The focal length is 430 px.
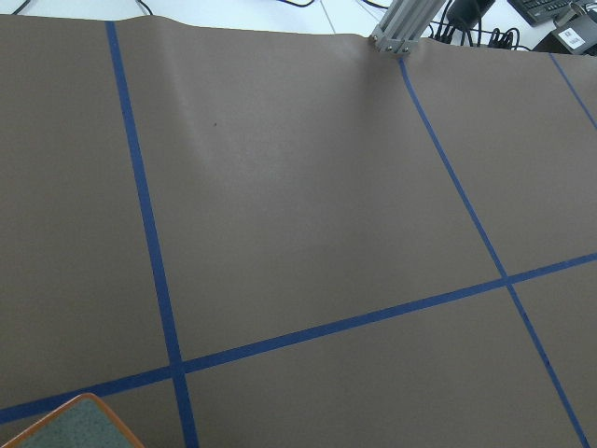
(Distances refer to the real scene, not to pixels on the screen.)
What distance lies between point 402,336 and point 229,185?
238 mm

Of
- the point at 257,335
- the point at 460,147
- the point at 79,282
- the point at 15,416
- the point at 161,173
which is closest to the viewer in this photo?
the point at 15,416

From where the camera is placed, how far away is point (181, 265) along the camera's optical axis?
0.399 m

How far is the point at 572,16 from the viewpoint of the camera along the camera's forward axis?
1.119 m

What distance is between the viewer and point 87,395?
0.902 ft

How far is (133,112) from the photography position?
452 mm

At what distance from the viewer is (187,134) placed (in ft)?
1.518

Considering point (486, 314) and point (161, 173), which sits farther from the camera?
point (486, 314)

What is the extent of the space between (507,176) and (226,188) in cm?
41.6

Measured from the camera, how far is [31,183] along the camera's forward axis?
38.3 cm

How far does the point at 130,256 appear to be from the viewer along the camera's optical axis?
38.6 centimetres

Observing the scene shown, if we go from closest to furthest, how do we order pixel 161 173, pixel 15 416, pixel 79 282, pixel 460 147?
pixel 15 416
pixel 79 282
pixel 161 173
pixel 460 147

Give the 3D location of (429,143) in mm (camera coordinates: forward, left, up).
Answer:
(596, -180, 113)

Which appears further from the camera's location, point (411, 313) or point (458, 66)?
point (458, 66)

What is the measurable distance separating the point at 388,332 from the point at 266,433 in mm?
158

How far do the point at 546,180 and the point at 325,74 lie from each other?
0.372 meters

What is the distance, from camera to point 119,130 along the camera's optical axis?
437 millimetres

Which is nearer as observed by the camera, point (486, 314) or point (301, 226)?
point (301, 226)

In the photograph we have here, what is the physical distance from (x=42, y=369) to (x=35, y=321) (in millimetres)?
37

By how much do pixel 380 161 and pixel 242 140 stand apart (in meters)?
0.177

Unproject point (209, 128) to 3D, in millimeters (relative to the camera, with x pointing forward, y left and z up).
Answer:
(477, 98, 107)

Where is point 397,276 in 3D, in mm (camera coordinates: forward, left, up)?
(479, -110, -56)

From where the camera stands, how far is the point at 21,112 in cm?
40.9
